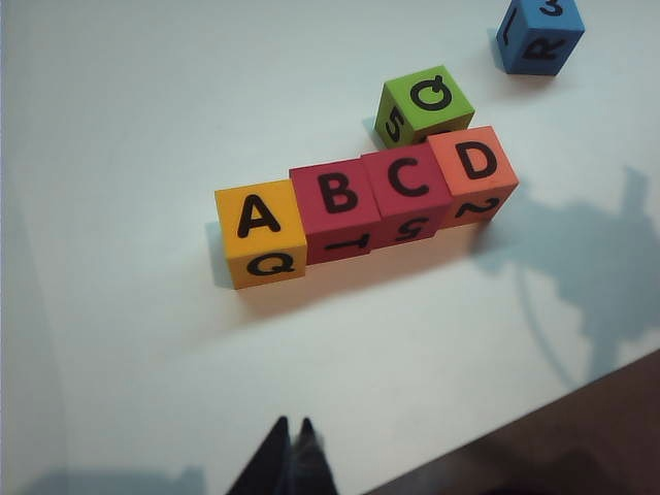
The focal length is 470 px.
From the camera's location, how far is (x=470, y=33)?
45.7cm

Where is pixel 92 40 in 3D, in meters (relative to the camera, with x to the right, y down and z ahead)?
(-0.217, -0.183, 0.413)

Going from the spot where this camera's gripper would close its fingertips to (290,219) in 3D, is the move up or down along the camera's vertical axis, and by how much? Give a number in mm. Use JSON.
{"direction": "up", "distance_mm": 57}

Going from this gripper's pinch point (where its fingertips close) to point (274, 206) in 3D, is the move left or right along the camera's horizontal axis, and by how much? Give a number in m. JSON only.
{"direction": "left", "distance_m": 0.031}

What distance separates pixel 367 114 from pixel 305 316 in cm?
18.7

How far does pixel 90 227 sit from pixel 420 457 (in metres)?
0.272

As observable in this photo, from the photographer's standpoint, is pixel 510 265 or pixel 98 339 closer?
pixel 98 339

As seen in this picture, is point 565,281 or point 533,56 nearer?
point 565,281

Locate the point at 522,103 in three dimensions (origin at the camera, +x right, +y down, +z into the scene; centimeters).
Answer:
(16.5, -13.1, 42.3)

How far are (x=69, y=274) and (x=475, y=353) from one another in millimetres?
280

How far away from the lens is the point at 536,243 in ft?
1.179

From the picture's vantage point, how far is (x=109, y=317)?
30.9 cm

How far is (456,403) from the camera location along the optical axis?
30.2cm

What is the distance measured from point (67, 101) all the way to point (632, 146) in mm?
479

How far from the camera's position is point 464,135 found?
0.334 m

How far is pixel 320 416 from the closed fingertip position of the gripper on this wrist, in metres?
0.208

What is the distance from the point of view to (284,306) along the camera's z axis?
32.1 centimetres

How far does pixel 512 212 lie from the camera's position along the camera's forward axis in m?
0.370

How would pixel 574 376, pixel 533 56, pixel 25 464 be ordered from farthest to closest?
pixel 533 56 → pixel 574 376 → pixel 25 464

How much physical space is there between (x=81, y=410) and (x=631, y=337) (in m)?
0.366

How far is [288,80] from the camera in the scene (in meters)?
0.412

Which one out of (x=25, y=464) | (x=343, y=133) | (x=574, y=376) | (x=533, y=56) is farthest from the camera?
(x=533, y=56)

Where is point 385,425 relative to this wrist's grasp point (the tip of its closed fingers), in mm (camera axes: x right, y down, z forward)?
(38, 72, 197)

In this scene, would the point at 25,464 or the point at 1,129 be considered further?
the point at 1,129

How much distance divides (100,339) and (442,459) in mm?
231

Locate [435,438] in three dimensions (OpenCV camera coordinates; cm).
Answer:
(6.0, 11.8, 29.1)

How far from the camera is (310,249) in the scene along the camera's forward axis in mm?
313
